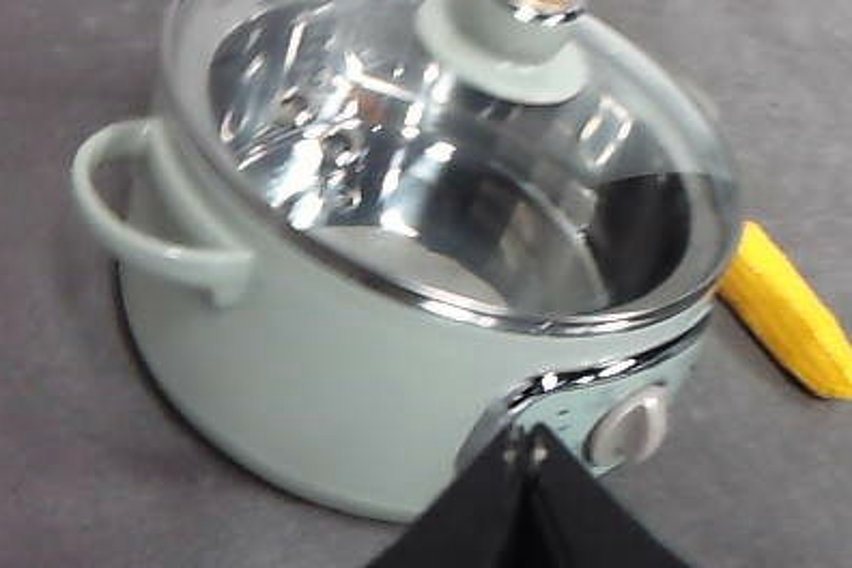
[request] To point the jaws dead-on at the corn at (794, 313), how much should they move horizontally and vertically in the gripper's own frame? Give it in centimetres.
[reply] right: 15.3 cm, then down: 14.9 cm
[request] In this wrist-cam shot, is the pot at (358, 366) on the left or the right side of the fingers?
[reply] left
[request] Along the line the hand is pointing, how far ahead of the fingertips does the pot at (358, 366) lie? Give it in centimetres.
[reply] 17.1 cm
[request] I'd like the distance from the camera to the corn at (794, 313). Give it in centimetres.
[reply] 55.0 cm
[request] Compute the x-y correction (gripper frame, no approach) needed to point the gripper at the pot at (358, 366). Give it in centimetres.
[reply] left: 5.4 cm, then down: 7.3 cm
